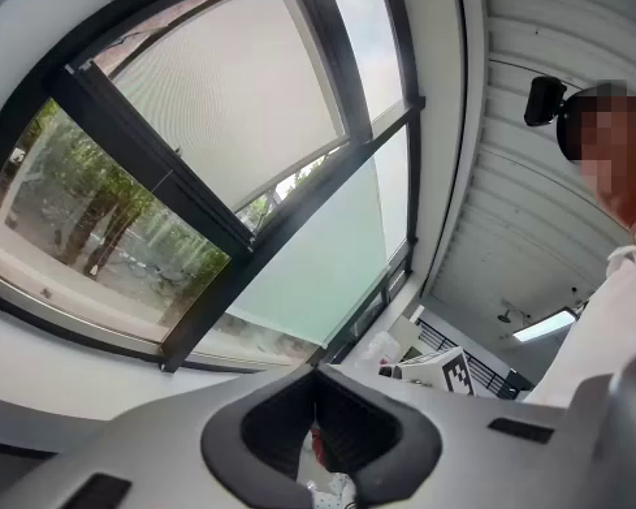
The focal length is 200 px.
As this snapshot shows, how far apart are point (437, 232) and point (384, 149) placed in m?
1.328

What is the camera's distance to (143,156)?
1.279 feet

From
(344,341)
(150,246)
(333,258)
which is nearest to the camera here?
(150,246)

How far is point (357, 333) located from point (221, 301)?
234.5cm

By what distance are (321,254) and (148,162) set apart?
104.1 centimetres

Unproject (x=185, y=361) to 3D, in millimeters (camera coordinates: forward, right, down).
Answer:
(768, -653, 515)

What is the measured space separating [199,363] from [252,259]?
25.82 inches

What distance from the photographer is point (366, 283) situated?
211.6 cm

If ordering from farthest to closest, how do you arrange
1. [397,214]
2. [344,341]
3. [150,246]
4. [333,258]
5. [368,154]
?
1. [344,341]
2. [397,214]
3. [333,258]
4. [368,154]
5. [150,246]

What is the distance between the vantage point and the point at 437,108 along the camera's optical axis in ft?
3.560

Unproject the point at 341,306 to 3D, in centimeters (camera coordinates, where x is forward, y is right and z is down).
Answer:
(193.4, 23.9, 52.7)

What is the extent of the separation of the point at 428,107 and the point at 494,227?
4.485ft

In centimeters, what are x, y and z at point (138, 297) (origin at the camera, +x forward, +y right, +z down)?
(64.0, -75.8, 16.8)

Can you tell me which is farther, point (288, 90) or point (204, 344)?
point (204, 344)

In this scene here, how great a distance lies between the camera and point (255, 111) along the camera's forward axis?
725 millimetres

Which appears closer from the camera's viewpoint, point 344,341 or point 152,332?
point 152,332

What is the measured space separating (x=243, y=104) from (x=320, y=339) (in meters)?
2.047

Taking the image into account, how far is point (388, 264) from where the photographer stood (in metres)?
2.294

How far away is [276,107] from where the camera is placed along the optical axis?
2.458 feet

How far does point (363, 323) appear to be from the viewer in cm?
262.6

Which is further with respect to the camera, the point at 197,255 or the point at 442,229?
the point at 442,229

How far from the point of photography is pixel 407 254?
2.450m

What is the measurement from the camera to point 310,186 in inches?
33.70
